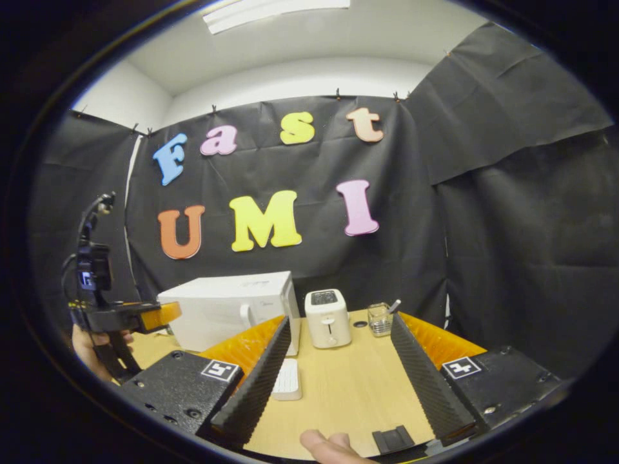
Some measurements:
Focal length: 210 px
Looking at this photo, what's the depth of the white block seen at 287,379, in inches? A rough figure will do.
15 in or so.
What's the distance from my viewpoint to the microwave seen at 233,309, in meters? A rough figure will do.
0.51 m or so.
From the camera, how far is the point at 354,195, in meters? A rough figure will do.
It's roughly 0.98 m from the lens.
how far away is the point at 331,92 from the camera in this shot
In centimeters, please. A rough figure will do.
109 cm or so.
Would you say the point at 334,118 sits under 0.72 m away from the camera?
no
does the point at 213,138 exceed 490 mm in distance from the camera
yes
